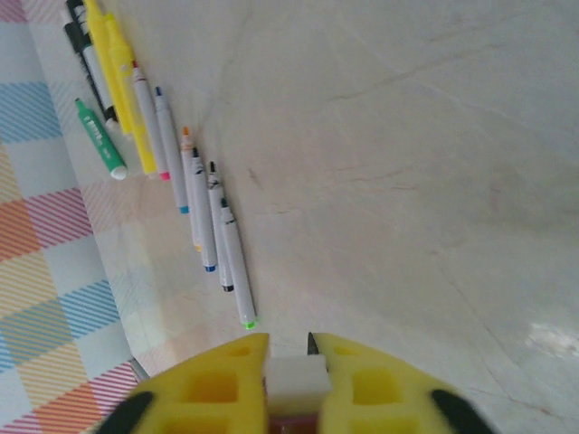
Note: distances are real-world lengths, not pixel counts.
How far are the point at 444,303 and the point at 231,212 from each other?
0.135 metres

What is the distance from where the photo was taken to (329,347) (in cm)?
8.0

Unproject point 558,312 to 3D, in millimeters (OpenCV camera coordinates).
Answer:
(77, 27, 99)

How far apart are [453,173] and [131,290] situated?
1.592 feet

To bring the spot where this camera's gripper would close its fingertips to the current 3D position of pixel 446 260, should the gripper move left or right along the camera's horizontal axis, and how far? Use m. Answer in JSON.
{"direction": "right", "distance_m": 0.054}

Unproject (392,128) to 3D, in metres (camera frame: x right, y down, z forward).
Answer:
(0.037, -0.031, 0.122)

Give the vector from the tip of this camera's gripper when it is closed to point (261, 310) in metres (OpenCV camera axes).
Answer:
(-0.017, 0.025, 0.137)

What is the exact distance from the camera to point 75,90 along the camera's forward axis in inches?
16.39

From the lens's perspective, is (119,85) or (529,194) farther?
(119,85)

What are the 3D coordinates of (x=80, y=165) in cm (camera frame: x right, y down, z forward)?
(-30.0, -7.7, 51.6)

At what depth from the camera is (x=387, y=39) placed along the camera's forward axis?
11.4 cm

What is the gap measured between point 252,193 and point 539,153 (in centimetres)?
13.5

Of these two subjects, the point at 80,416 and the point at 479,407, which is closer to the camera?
the point at 479,407

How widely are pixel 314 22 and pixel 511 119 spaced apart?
7.9cm

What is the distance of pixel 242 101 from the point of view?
0.592ft

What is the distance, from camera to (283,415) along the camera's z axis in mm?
65

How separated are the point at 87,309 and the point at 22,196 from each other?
0.221 metres

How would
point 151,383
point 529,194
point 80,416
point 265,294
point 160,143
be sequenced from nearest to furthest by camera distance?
point 151,383 → point 529,194 → point 265,294 → point 160,143 → point 80,416

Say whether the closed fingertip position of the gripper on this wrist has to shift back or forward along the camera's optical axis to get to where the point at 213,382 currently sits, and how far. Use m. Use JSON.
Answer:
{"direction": "back", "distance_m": 0.023}

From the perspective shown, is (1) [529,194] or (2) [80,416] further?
(2) [80,416]

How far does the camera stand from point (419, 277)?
131 mm

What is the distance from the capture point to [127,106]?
0.872 feet

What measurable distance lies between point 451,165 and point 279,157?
0.273 feet

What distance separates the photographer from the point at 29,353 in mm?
581

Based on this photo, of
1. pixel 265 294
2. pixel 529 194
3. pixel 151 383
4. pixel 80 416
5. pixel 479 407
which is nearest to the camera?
pixel 151 383

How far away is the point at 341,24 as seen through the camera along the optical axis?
125 mm

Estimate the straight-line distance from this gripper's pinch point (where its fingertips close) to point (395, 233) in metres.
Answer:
0.064
